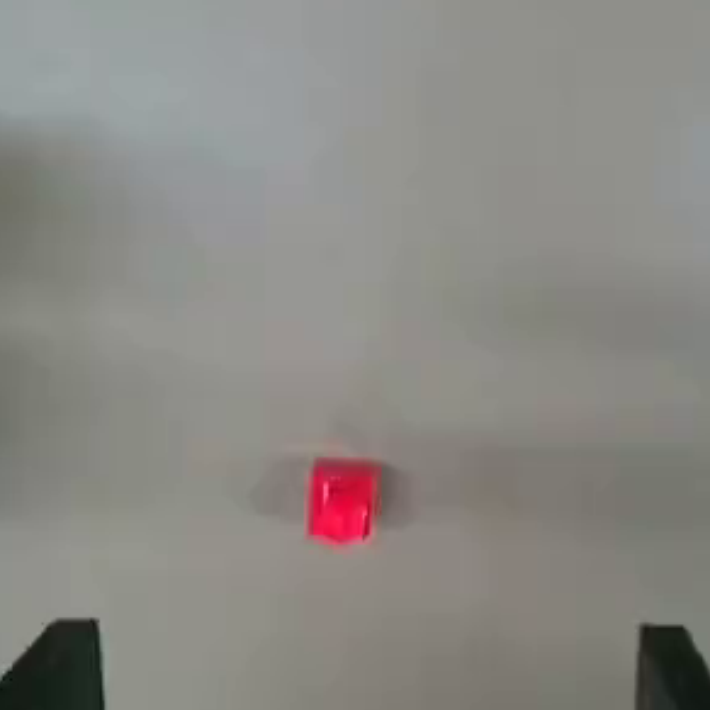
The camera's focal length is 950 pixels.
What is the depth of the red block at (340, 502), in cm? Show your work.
Physical span ~ 3.4 cm
Edge pixels: (310, 502), (378, 502)
Apparent span = 378 - 310 = 68 px
Distance = focal length * physical span / apparent span = 950 * 3.4 / 68 = 47.5 cm
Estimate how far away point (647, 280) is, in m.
0.49
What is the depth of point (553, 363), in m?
0.49
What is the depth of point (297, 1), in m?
0.46
